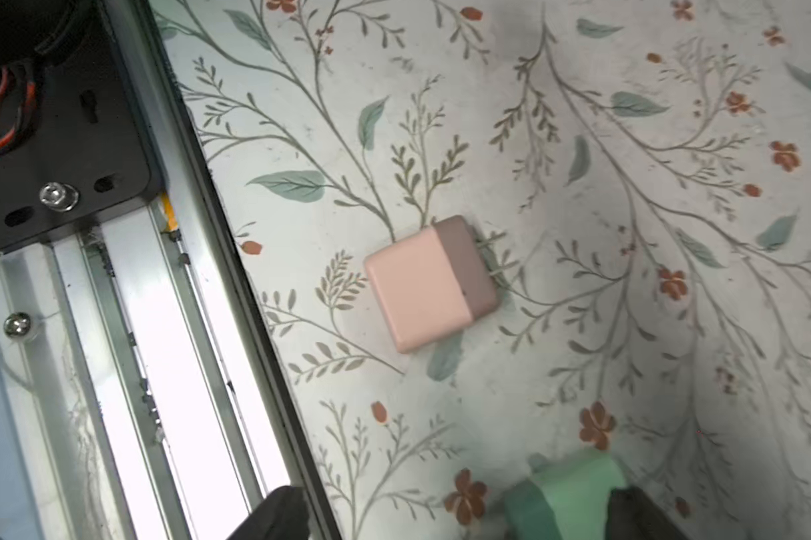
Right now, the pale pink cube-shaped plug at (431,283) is 3.8 inches from the gripper tips.
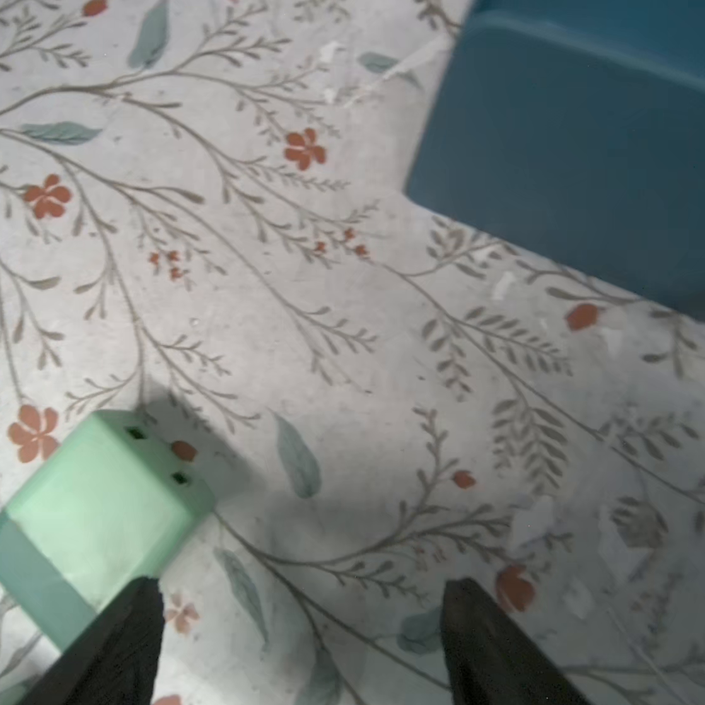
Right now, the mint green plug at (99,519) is 2.3 inches from the gripper tips.
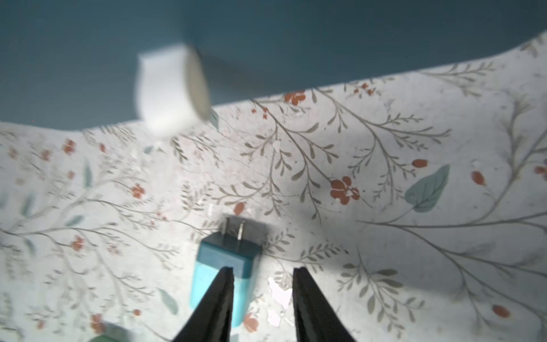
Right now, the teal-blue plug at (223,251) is 1.7 inches from the gripper tips.
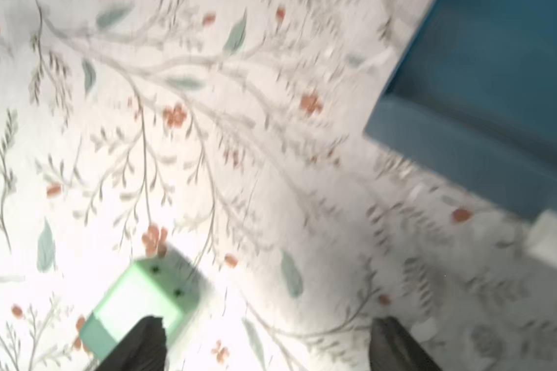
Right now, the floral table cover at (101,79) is 8.0 inches from the gripper tips.
